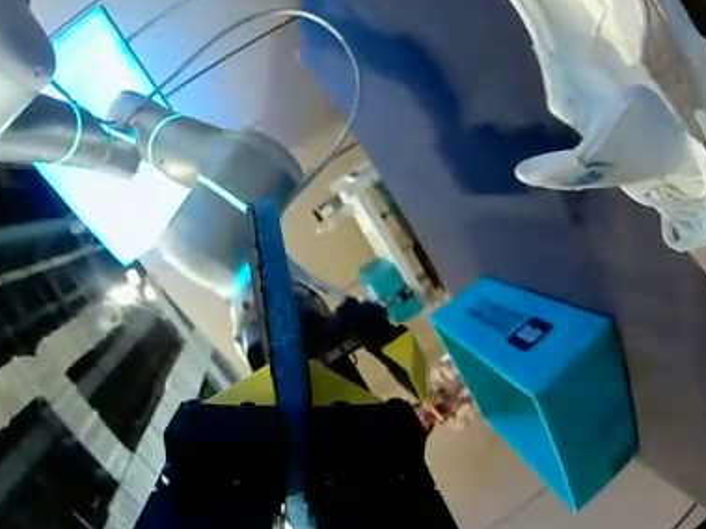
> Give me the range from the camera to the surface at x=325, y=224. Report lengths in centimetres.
It's about 208.9 cm away.
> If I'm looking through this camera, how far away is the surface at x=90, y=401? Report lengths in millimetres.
Around 4181 mm.
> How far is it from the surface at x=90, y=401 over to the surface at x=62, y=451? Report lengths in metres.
Approximately 0.978 m.
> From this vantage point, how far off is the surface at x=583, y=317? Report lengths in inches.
About 17.7 in from the camera.
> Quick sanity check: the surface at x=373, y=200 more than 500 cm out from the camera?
no
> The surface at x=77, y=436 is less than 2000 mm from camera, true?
no
